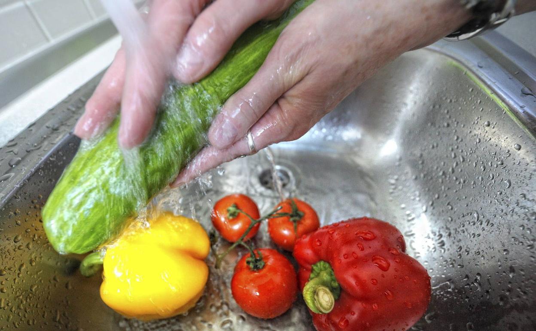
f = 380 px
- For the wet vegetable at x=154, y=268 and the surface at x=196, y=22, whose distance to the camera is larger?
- That's the wet vegetable at x=154, y=268.
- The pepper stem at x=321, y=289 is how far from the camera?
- Approximately 24.5 cm.
